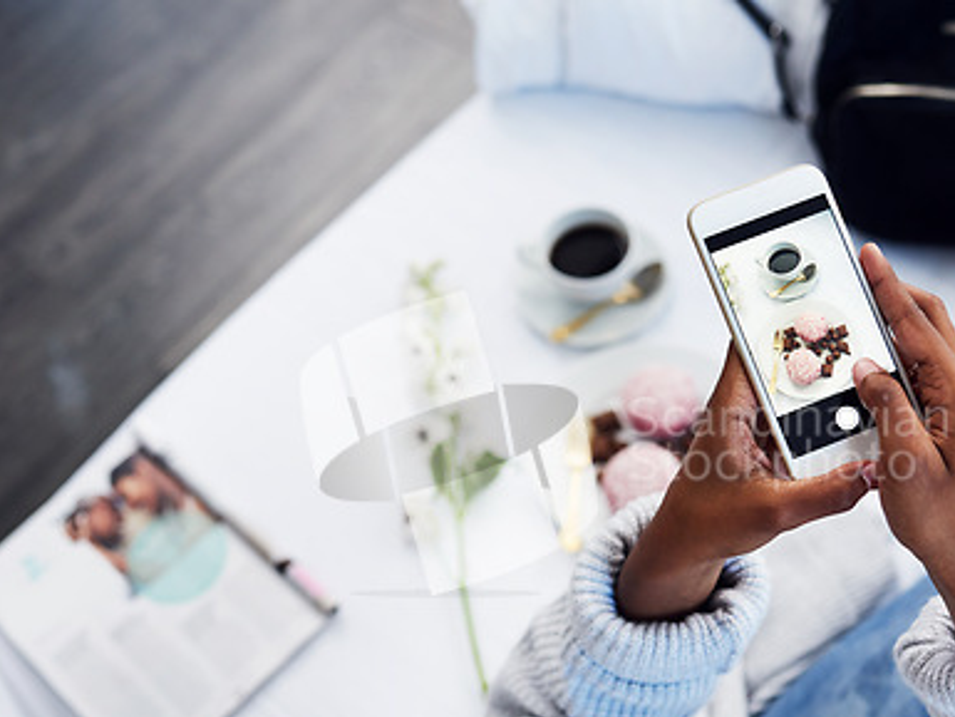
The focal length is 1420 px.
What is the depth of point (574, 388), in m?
1.066
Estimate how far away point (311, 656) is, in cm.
103.8
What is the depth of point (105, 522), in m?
1.062
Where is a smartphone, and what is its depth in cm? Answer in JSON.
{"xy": [797, 313], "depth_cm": 75.3}
